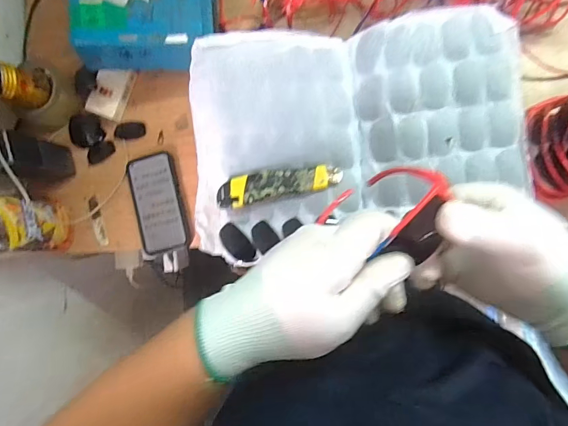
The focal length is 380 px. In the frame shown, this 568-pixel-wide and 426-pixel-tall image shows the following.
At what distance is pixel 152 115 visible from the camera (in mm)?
650

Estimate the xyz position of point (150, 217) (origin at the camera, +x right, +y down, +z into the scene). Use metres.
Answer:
(-0.219, 0.007, 0.632)

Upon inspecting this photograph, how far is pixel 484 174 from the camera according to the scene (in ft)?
1.506

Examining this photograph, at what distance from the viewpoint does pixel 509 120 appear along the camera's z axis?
0.457 metres

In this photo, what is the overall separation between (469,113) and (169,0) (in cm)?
43.7

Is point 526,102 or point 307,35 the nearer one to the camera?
point 307,35

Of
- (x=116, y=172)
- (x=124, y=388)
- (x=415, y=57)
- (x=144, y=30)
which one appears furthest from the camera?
(x=116, y=172)

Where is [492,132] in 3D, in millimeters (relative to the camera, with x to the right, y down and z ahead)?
(256, -99, 461)

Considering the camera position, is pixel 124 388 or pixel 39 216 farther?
pixel 39 216

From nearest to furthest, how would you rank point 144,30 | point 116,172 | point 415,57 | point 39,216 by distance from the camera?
1. point 415,57
2. point 144,30
3. point 39,216
4. point 116,172

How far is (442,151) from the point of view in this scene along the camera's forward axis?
0.470m

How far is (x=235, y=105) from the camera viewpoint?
49.5 centimetres

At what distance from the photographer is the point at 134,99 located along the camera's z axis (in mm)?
653

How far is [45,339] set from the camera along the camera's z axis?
0.729 metres

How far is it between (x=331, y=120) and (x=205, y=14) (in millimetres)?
251

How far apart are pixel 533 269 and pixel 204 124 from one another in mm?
398

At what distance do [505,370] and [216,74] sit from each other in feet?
1.429

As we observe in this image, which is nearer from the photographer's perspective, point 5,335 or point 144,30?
point 144,30

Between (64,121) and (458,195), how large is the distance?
2.109 feet

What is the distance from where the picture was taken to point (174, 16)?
54.3 cm

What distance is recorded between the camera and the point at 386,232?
232mm

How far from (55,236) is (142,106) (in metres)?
0.256

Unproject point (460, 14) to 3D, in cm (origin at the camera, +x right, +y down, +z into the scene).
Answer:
(21.8, -24.5, 46.2)
